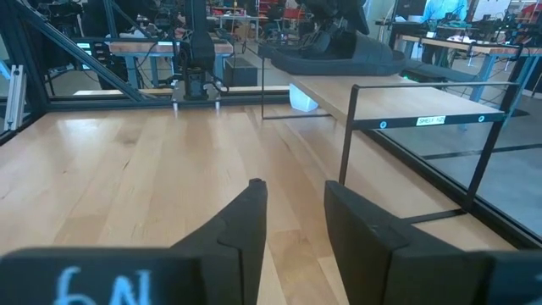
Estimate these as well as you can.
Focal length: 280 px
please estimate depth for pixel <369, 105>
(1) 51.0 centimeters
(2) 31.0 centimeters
(2) 31.0 centimeters
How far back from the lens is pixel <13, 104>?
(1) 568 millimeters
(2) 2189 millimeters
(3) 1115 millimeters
(1) 568 millimeters
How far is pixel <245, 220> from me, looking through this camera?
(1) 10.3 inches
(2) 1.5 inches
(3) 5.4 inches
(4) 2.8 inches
(4) 2.8 inches
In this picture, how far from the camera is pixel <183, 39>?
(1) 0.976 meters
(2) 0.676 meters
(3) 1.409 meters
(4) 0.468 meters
(2) 0.676 meters
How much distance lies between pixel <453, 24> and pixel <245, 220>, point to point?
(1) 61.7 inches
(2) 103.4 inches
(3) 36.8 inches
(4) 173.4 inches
(4) 173.4 inches
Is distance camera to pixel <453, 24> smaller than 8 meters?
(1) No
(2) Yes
(2) Yes
